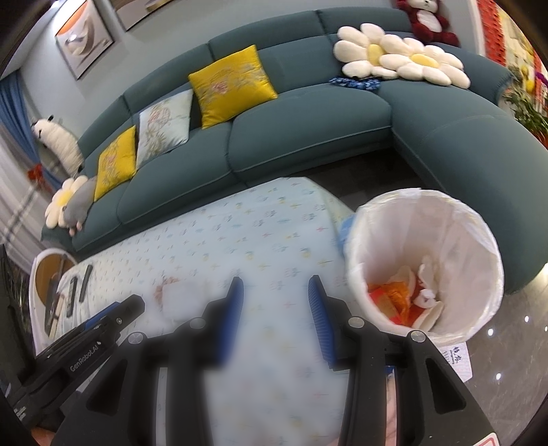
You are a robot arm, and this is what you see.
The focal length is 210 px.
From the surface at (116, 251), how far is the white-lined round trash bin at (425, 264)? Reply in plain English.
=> The Euclidean distance from the surface at (116, 251) to the white-lined round trash bin at (425, 264) measures 81.2 centimeters.
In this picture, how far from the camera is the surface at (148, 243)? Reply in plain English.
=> The depth of the surface at (148, 243) is 49.8 centimeters.
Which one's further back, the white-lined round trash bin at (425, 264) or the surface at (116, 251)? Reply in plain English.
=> For the white-lined round trash bin at (425, 264) versus the surface at (116, 251), the deeper object is the surface at (116, 251).
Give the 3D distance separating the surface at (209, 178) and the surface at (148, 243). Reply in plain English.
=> The distance from the surface at (209, 178) to the surface at (148, 243) is 41.1 centimeters.
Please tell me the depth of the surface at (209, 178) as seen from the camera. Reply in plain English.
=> From the viewpoint of this photo, the surface at (209, 178) is 82.0 centimeters away.
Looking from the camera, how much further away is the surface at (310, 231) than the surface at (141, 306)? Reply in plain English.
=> The depth gap between the surface at (141, 306) and the farther surface at (310, 231) is 20.2 centimeters.
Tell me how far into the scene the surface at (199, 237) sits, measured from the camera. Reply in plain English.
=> The camera sees the surface at (199, 237) at a depth of 43.8 centimeters.
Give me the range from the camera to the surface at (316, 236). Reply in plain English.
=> From where the picture was taken, the surface at (316, 236) is about 34.3 centimeters away.
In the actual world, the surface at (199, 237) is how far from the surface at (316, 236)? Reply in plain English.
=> In the real scene, the surface at (199, 237) and the surface at (316, 236) are separated by 25.0 centimeters, point to point.
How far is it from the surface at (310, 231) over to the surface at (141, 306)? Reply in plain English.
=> The 3D distance between the surface at (310, 231) and the surface at (141, 306) comes to 27.7 centimeters.
